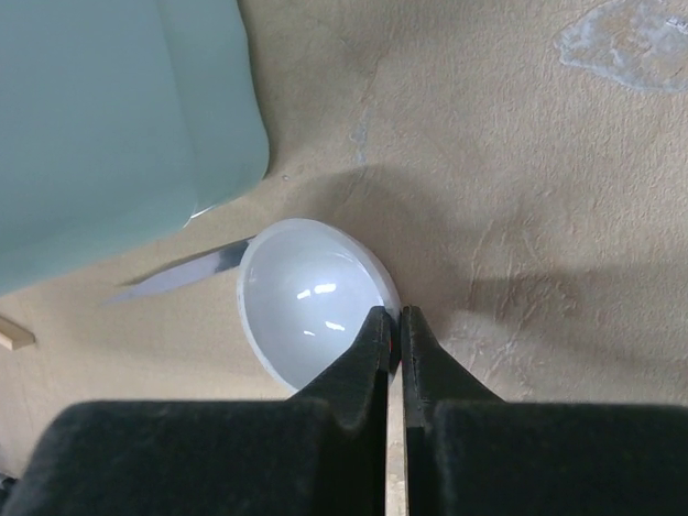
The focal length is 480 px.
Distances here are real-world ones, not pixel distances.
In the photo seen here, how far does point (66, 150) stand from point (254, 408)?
100 mm

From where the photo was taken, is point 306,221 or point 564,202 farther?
point 306,221

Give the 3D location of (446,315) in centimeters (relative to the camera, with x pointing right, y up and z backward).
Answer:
(3.5, -1.9, -15.9)

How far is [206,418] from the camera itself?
3.5cm

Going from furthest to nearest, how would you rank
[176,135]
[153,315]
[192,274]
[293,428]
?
[153,315] > [192,274] > [176,135] > [293,428]

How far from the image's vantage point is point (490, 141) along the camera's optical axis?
134 mm

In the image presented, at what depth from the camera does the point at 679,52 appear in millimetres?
103

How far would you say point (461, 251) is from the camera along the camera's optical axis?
0.149 meters

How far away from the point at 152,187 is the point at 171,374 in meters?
0.160

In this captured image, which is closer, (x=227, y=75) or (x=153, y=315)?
(x=227, y=75)

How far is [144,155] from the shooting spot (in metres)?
0.129

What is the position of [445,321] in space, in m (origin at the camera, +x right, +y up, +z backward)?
(0.035, -0.022, -0.159)

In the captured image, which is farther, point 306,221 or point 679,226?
point 306,221

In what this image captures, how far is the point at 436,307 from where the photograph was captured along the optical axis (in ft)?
0.525

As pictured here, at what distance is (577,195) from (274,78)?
109 mm

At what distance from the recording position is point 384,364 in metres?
0.096

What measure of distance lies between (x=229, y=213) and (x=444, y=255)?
9.5 cm

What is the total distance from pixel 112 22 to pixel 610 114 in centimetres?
12.3

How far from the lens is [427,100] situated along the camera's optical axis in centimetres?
14.2

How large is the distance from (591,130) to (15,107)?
0.429 feet

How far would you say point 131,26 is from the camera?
12.4cm

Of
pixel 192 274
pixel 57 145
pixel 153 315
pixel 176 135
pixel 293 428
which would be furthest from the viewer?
pixel 153 315

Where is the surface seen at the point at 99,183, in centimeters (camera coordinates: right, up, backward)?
(-5.7, 1.8, -12.0)
